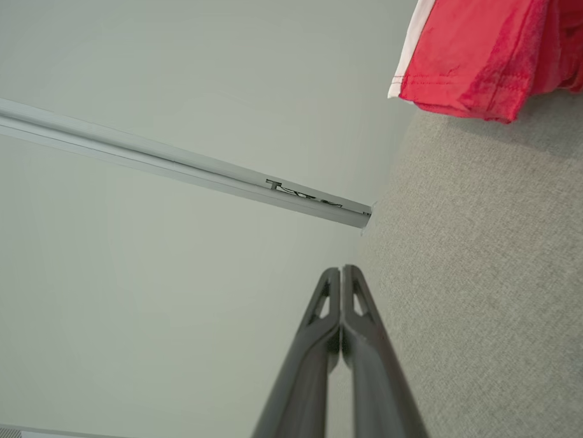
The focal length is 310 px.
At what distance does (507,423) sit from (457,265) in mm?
107

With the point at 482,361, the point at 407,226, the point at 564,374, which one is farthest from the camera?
the point at 407,226

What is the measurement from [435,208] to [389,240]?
104 millimetres

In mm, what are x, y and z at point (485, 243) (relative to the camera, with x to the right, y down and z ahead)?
(130, 16, 194)

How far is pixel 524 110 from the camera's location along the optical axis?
19.9 centimetres

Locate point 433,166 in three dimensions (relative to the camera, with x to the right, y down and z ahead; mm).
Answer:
(145, -54, 311)

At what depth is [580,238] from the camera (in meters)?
0.13

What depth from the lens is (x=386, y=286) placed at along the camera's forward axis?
33.7cm

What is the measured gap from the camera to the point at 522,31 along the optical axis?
0.409 ft

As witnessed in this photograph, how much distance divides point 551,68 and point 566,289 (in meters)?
0.10

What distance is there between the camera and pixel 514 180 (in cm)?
18.6

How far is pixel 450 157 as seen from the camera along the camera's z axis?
0.28 m

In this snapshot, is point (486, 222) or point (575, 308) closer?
point (575, 308)

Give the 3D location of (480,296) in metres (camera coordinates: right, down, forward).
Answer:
(0.120, 0.049, 0.183)

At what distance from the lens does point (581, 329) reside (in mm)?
117

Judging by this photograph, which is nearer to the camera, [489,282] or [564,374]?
[564,374]

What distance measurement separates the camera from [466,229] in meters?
0.22

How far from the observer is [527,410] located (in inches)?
5.03

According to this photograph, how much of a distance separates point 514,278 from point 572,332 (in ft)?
0.14

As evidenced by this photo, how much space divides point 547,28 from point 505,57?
1.8 cm

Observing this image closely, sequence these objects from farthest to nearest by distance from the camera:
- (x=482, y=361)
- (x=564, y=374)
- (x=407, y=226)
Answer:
(x=407, y=226), (x=482, y=361), (x=564, y=374)

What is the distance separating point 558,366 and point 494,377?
0.127 ft

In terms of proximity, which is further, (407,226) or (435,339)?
(407,226)
